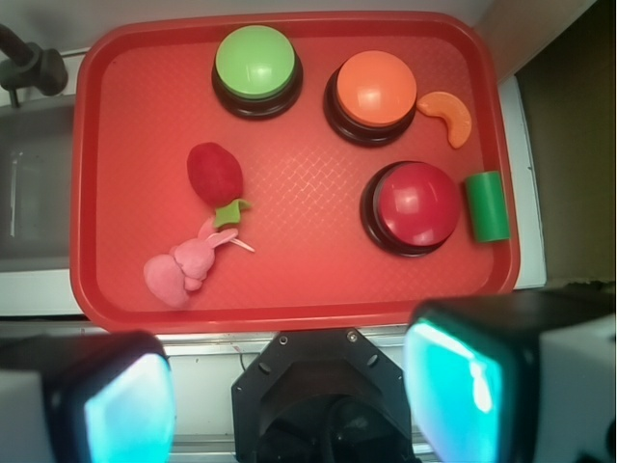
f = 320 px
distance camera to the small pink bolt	no small pink bolt in this image
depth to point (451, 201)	26.2 centimetres
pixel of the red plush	(215, 174)
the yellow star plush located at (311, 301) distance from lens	not visible
